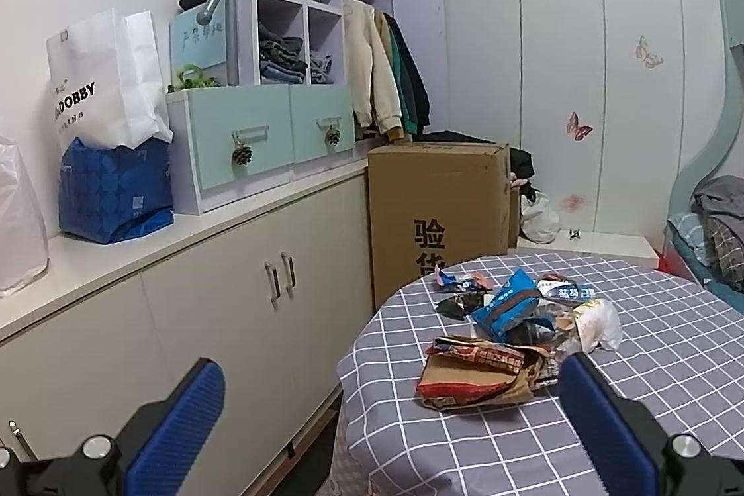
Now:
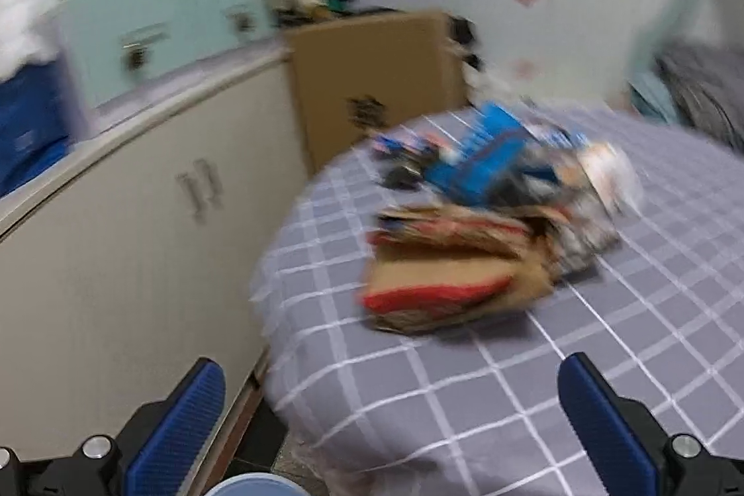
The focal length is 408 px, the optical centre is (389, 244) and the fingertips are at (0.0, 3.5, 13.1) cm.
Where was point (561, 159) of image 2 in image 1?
[561, 311]
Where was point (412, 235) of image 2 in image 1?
[454, 353]
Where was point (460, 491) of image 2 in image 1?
out of view
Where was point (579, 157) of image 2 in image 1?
[577, 309]
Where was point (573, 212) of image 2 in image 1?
[558, 349]
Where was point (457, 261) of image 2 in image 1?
[479, 372]
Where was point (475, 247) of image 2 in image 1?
[491, 365]
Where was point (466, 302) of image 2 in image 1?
[480, 396]
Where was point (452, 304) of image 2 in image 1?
[471, 396]
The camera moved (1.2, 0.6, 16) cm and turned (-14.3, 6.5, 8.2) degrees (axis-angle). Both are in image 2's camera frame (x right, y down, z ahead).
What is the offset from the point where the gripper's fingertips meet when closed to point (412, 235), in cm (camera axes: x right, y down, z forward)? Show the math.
Match in image 1: (454, 353)
Lens distortion: small
Without the rotation = (454, 353) rotated by (14.3, -6.5, -8.2) degrees = (413, 242)
Parallax in y = 242 - 235 = 7 px, too small to triangulate
Depth ≈ 22.6 cm
Right of the camera = (x - centre x) * depth / focal length = (412 - 389) * 22.6 / 408 = 1.3 cm
Down from the camera = (y - centre y) * depth / focal length = (235 - 244) * 22.6 / 408 = -0.5 cm
From the fingertips = (right, down, depth) - fingertips = (1.3, -0.5, 22.6) - (0.0, 3.5, 13.1) = (1.3, -4.0, 9.5) cm
Between the fingers? no
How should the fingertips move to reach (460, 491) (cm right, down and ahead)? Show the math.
Match in image 1: out of view, so can't triangulate
Depth ≈ 16.0 cm
Right of the camera ≈ 3.3 cm
Down from the camera ≈ 11.3 cm
From the fingertips = (right, down, depth) - fingertips = (3.3, 11.3, 16.0) - (0.0, 3.5, 13.1) = (3.3, 7.8, 2.9) cm
Between the fingers? no
